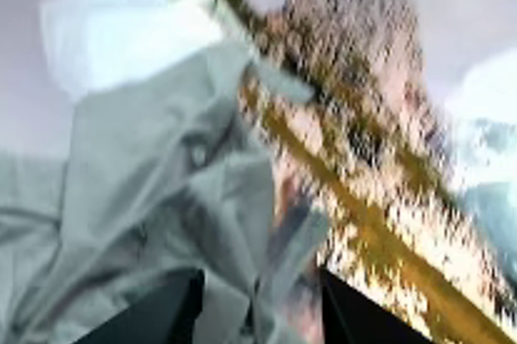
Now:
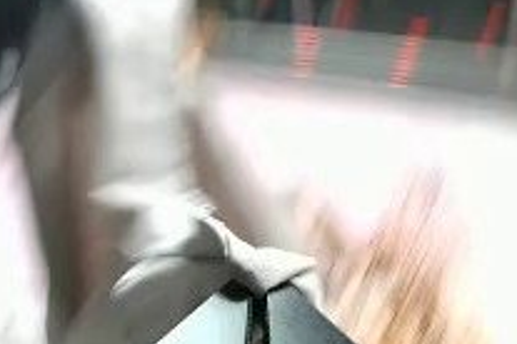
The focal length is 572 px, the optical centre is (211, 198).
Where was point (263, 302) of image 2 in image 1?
on the gripper
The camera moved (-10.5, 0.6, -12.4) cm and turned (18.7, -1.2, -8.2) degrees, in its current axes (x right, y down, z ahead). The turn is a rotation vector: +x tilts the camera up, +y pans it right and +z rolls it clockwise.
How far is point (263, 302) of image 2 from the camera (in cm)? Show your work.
Match in image 1: it moves with the camera, so can't triangulate
Depth by eye ≈ 14.4 cm
